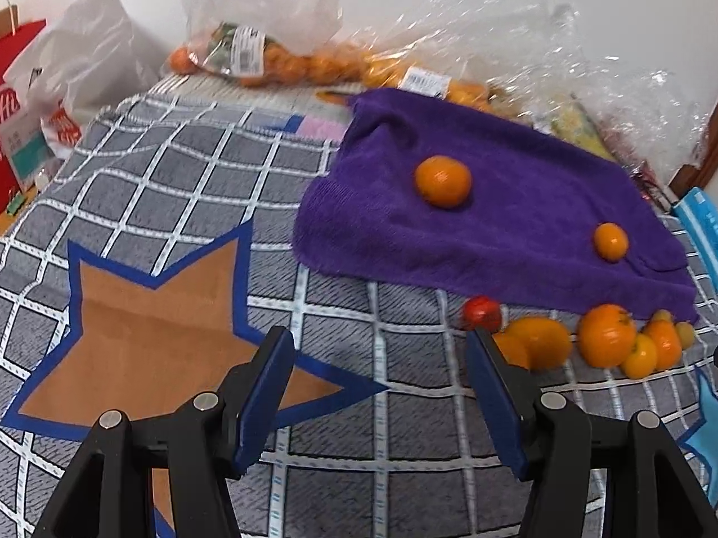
width across the small orange at (442, 177) ... 4 cm
sensor-to-larger orange at (608, 330) distance ... 18 cm
the purple towel at (517, 263) distance from viewpoint ... 19 cm
the small orange at (442, 177) depth estimate ... 24 cm
